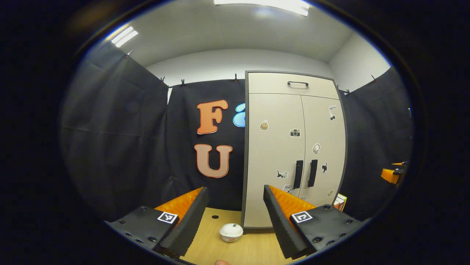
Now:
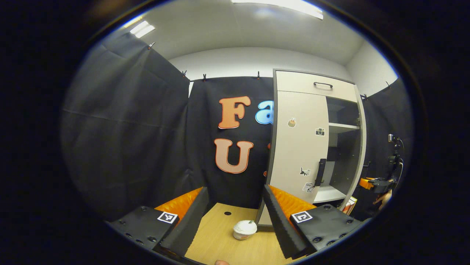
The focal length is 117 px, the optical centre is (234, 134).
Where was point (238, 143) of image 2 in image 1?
[218, 148]
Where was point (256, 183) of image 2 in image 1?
[238, 186]
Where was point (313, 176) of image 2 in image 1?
[291, 178]
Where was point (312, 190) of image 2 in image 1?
[293, 192]
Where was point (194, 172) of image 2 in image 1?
[178, 178]
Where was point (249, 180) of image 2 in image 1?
[231, 183]
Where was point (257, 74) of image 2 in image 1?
[235, 77]
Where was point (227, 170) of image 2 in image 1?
[209, 175]
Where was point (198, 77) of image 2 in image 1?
[177, 82]
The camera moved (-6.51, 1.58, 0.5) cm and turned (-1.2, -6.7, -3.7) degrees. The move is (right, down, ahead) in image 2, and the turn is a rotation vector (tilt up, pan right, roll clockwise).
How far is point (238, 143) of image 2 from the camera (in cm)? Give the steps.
Same point in image 1: (218, 148)
Lens distortion: small
With the camera's turn undone = (218, 148) rotated by (1.2, 6.7, 3.7) degrees = (231, 145)
Parallax in x = 231 - 238 = -7 px, too small to triangulate
Depth ≈ 95.4 cm
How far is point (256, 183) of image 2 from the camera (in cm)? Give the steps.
Same point in image 1: (238, 186)
Lens distortion: too large to triangulate
Depth ≈ 91.9 cm
